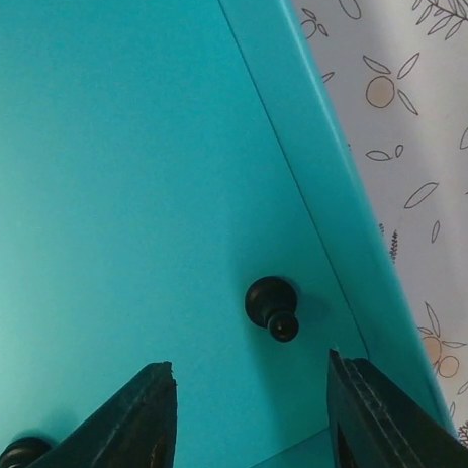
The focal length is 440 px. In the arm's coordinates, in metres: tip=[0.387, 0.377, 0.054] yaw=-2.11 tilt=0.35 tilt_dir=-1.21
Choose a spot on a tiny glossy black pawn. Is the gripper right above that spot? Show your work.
Tiny glossy black pawn: at (270, 297)
Where the gripper would land: (235, 321)
Error right in the image ≈ 0.010 m
Error up in the image ≈ 0.008 m
Image right, in the arm's axes = (cos(yaw), sin(yaw)) = (cos(-2.11), sin(-2.11)) = (-0.513, -0.858)
Image up, in the arm's axes = (-sin(yaw), cos(yaw)) = (0.858, -0.513)
Move = error right × image right + error up × image up = 0.010 × (-0.513, -0.858) + 0.008 × (0.858, -0.513) = (0.002, -0.013) m
Goal = tip + move = (0.387, 0.377) + (0.002, -0.013) = (0.389, 0.364) m
Distance to move = √(0.002² + (-0.013)²) = 0.013 m
Lined up (within 0.02 m)? 0.013 < 0.02, so yes
